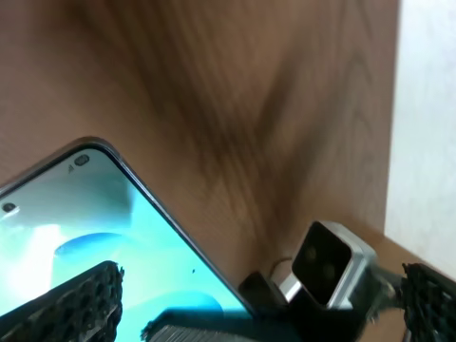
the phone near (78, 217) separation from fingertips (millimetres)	63
